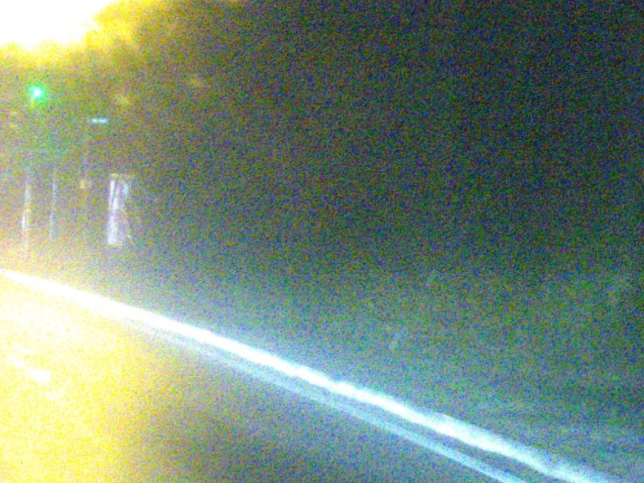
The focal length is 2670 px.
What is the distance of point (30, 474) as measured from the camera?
15580mm

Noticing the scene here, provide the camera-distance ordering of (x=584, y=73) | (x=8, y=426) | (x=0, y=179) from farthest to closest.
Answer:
(x=0, y=179)
(x=584, y=73)
(x=8, y=426)

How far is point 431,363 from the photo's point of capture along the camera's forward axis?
2361 cm

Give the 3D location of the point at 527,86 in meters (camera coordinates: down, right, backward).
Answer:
(-1.65, 2.20, -28.65)

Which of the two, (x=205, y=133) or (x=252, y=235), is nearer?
(x=252, y=235)

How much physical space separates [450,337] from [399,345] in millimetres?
511

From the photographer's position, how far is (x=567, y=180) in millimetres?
25872

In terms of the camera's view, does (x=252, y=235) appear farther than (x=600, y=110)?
Yes

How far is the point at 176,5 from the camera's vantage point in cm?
4165

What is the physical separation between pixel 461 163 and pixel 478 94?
0.71m

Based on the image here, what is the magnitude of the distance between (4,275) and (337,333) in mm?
44009

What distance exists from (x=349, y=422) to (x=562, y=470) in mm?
4033

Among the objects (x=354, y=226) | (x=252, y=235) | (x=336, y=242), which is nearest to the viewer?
(x=354, y=226)

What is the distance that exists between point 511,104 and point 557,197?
3131 mm

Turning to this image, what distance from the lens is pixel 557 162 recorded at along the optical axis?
2643 centimetres

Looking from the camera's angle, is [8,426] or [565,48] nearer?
[8,426]

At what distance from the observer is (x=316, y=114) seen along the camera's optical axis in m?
29.8

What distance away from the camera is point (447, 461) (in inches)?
651

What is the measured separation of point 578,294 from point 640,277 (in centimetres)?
64

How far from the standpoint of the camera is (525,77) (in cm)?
2958

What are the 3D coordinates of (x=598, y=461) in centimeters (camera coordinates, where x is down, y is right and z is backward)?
(126, 160, -1548)

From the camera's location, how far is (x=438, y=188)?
26711mm

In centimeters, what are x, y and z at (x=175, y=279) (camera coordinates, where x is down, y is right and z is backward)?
(59, -226, -4129)
